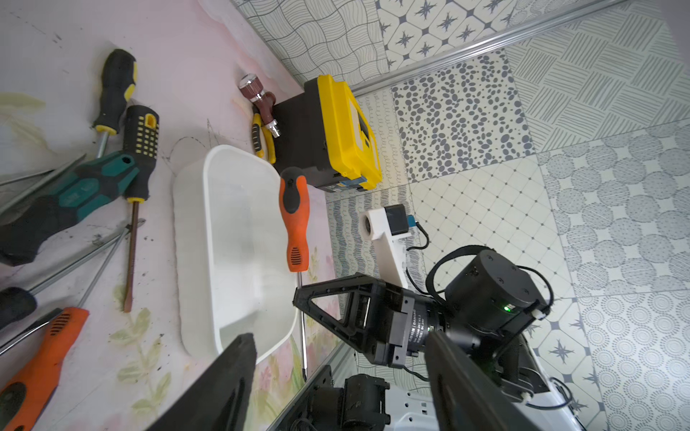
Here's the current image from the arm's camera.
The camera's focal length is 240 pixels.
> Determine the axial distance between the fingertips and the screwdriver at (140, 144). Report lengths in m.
0.179
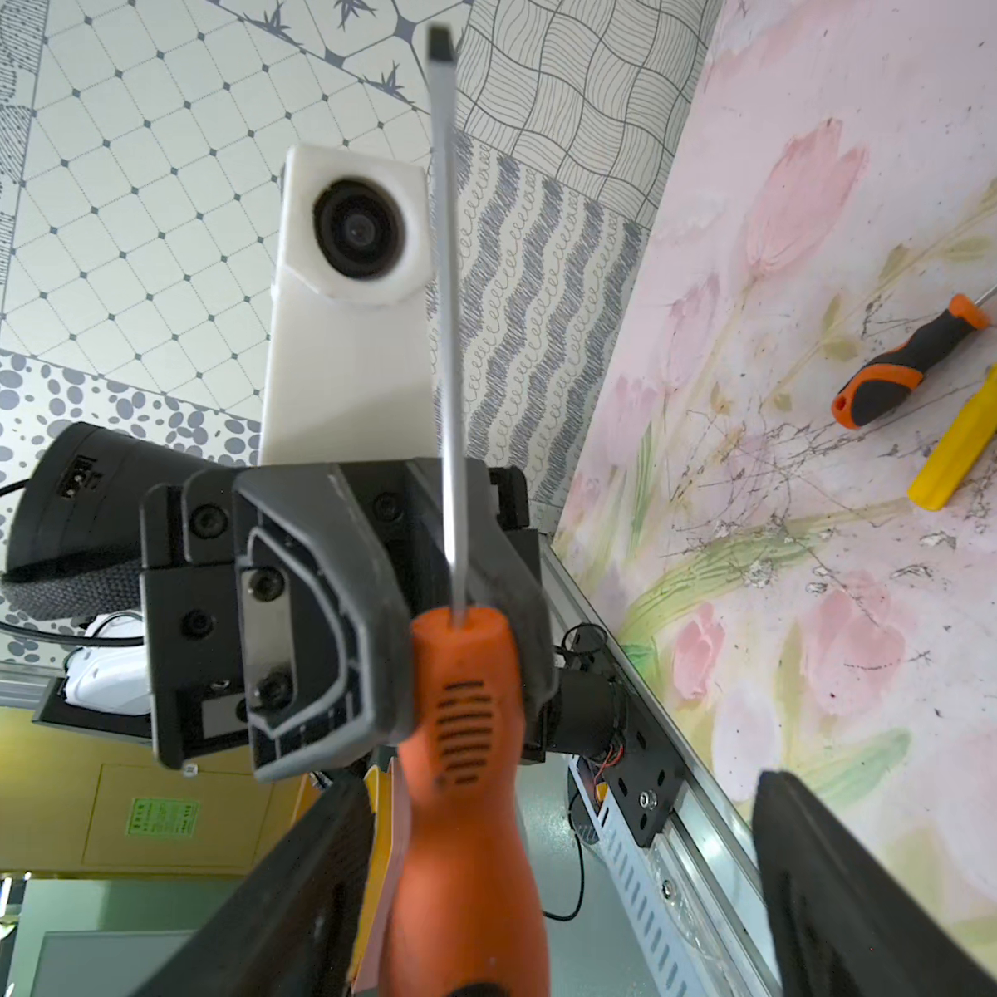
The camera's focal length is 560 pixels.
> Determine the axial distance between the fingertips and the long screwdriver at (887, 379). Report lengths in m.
0.224
